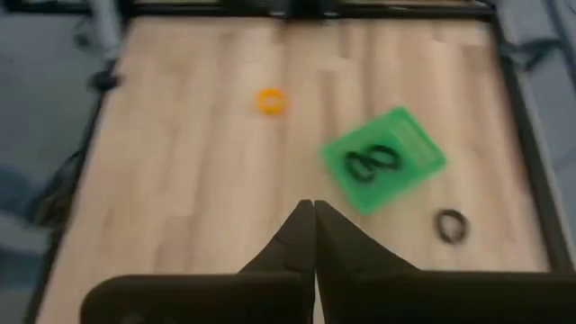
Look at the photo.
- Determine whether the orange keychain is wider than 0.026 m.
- yep
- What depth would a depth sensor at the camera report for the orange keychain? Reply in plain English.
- The range from the camera to the orange keychain is 0.529 m.
